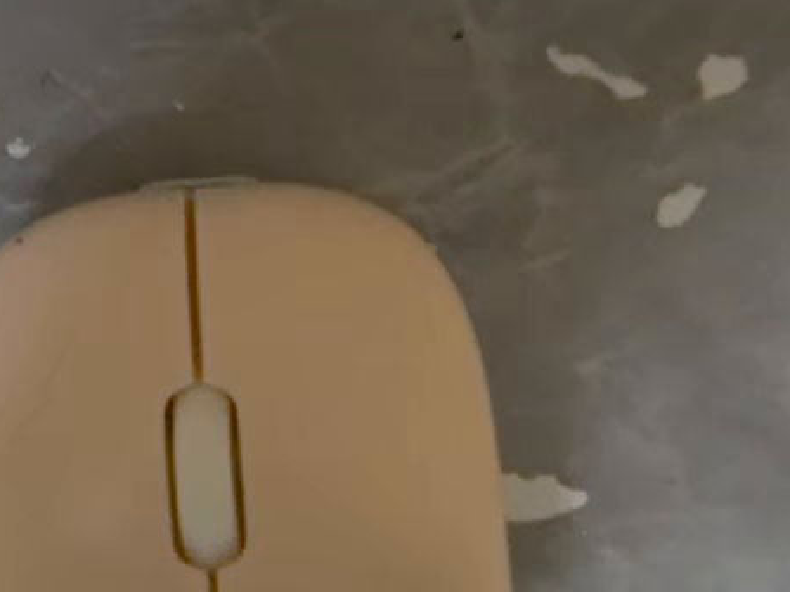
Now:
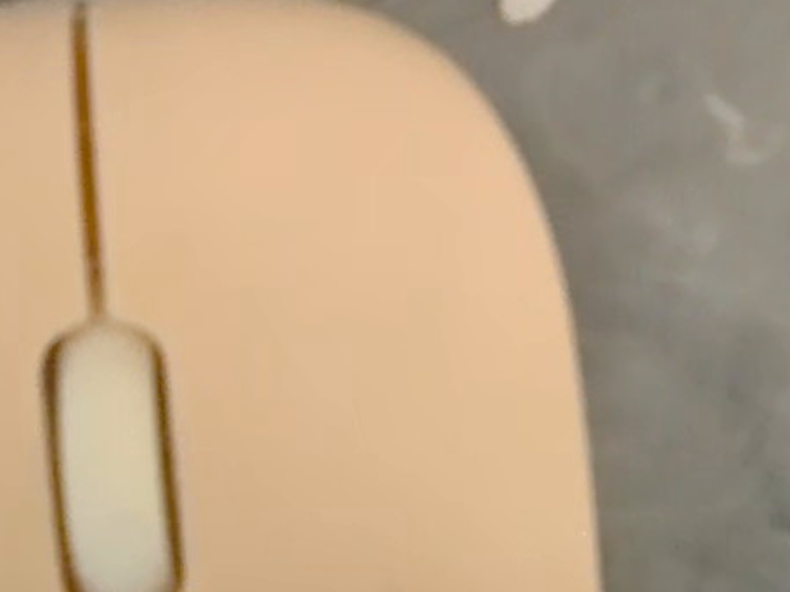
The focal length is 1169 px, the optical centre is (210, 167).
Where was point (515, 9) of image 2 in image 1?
[666, 219]
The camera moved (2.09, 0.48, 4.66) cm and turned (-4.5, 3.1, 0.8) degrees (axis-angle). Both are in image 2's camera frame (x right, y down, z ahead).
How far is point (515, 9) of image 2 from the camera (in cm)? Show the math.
Match in image 1: (666, 219)
Lens distortion: small, but non-square pixels can throw off triangulation
Depth: about 8.2 cm
